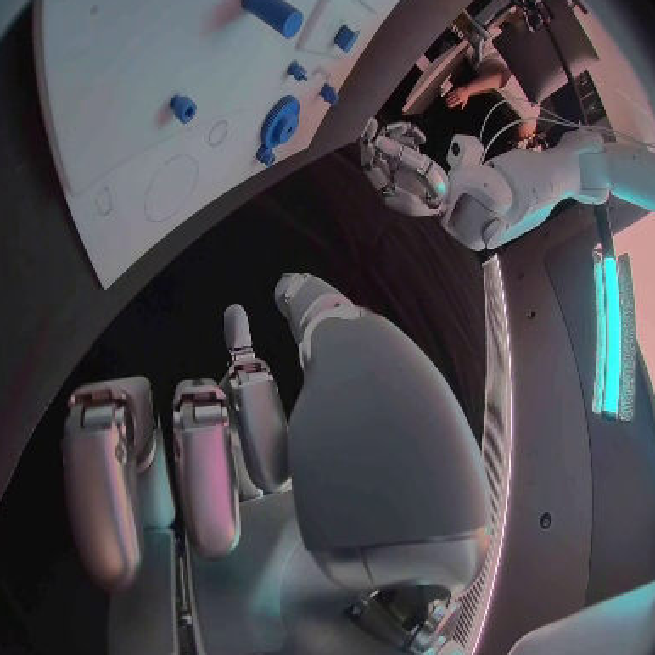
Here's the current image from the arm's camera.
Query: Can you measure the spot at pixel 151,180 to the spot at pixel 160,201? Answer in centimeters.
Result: 2.9 cm
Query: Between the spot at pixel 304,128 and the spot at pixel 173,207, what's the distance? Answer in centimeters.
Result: 24.5 cm
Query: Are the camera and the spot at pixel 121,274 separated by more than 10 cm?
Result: yes
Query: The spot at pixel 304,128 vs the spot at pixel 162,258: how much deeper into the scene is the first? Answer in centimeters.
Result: 7.9 cm
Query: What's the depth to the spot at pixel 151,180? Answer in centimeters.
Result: 14.4 cm
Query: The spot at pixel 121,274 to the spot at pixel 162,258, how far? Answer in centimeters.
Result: 8.5 cm
